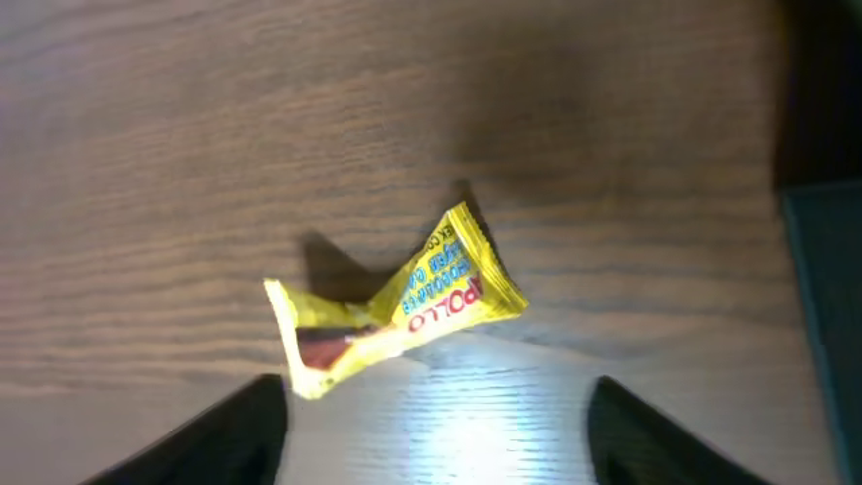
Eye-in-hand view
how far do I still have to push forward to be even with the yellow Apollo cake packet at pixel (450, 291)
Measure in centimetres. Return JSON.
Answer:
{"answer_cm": 7.6}
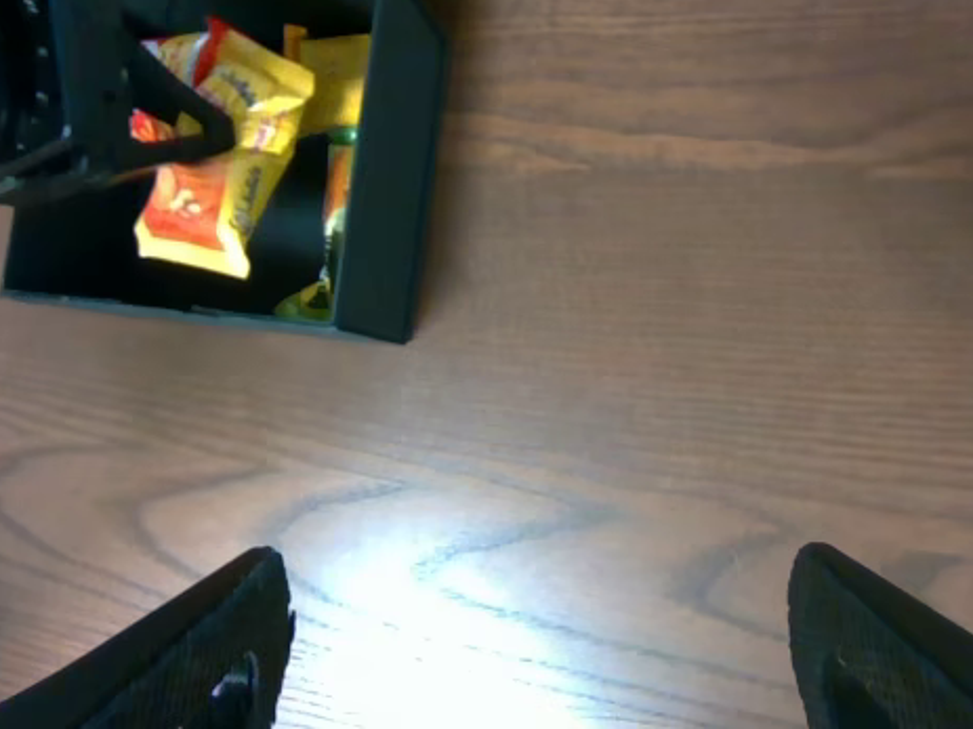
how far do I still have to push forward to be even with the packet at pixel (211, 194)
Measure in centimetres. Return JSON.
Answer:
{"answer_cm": 24.6}
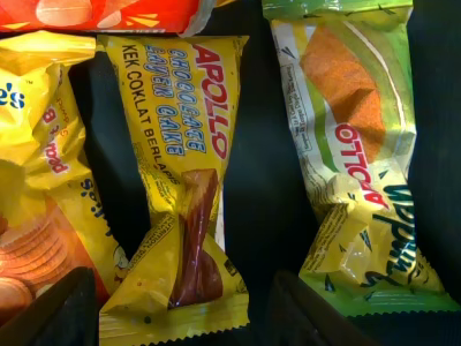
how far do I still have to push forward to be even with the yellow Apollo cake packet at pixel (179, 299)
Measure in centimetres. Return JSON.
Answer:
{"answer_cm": 0.8}
